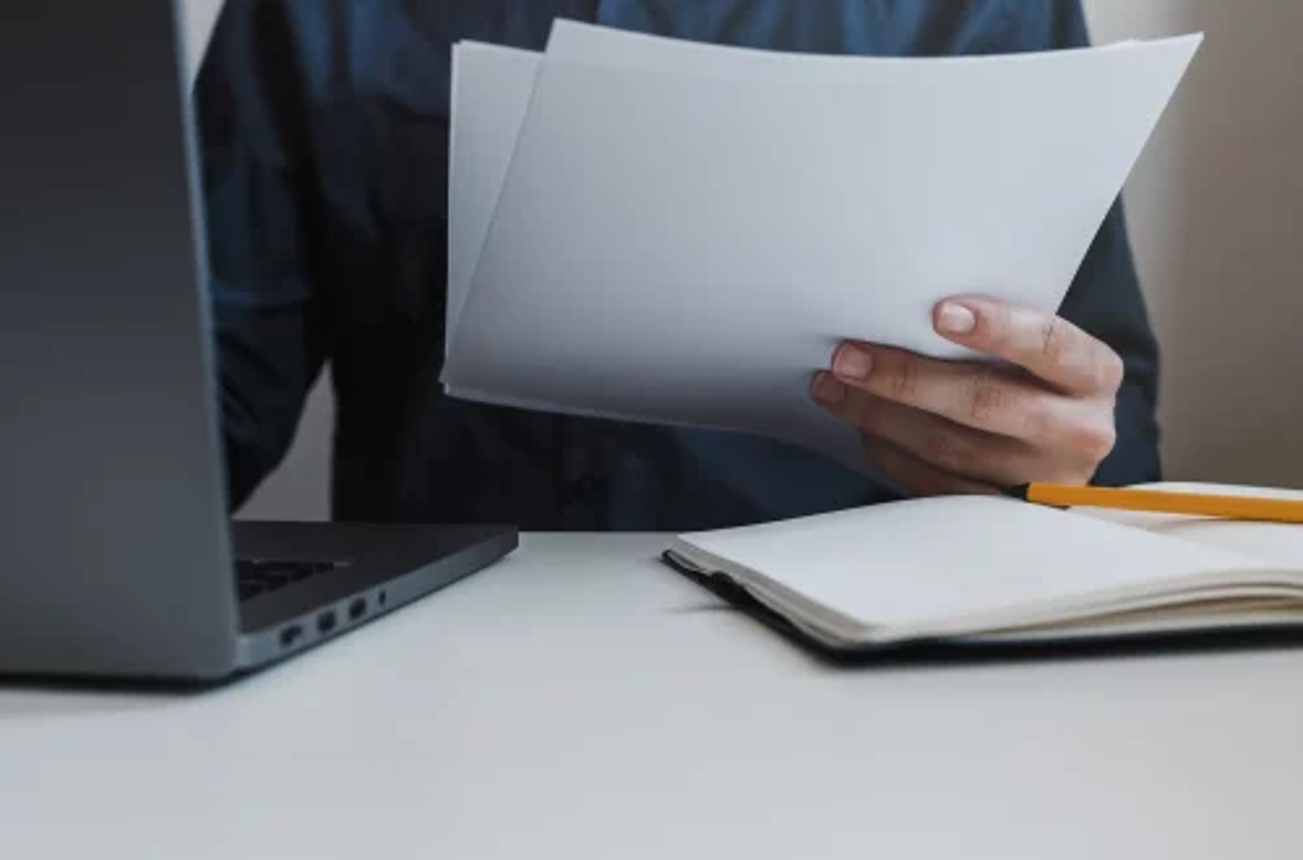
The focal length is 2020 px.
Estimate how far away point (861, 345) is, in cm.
80.9
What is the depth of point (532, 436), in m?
1.089
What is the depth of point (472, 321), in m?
0.794
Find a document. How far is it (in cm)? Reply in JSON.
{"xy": [762, 215], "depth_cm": 74.1}
